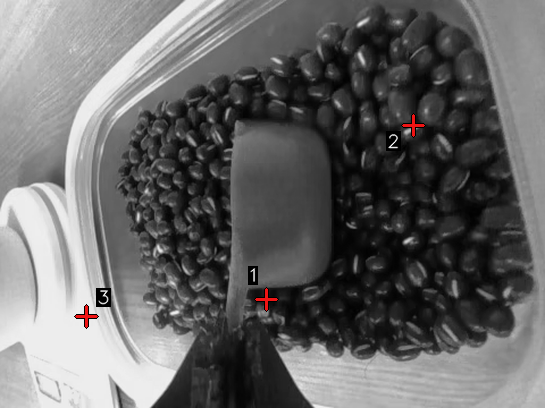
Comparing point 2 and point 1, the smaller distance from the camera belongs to point 2.
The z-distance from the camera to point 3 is 0.26 m.
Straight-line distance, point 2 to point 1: 0.07 m.
